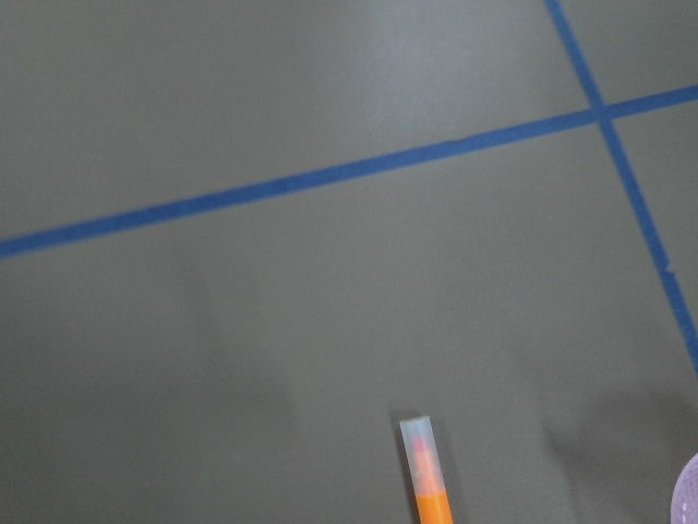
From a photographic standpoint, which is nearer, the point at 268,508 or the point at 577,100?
the point at 268,508

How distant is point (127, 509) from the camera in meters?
0.25

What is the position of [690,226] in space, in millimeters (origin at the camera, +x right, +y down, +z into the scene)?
(207, -23, 305)

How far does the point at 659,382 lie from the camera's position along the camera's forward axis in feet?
0.93

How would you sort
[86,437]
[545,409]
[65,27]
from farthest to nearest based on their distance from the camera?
[65,27] → [545,409] → [86,437]

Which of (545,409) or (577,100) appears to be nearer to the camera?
(545,409)

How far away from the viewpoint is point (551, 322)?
11.20 inches

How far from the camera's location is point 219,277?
0.27m

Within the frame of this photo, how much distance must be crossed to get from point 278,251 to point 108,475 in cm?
14.0

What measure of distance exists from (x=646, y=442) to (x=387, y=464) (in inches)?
5.64

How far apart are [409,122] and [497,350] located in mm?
142

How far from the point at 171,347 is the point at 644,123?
311 millimetres

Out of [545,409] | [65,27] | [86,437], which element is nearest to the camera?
[86,437]

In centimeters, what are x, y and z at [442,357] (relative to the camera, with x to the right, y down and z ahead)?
(5.1, 5.1, 27.5)

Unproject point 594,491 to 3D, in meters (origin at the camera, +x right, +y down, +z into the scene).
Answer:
(0.130, 0.121, 0.268)

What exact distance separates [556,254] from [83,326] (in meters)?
0.26

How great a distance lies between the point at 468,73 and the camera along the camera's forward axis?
12.28 inches

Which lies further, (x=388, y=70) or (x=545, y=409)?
(x=388, y=70)

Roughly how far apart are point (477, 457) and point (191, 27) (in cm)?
29.4

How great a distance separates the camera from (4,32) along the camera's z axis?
0.29m

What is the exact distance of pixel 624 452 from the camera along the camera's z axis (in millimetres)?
273

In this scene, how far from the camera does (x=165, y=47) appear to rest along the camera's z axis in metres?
0.30

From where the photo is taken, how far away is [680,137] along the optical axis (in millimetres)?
317
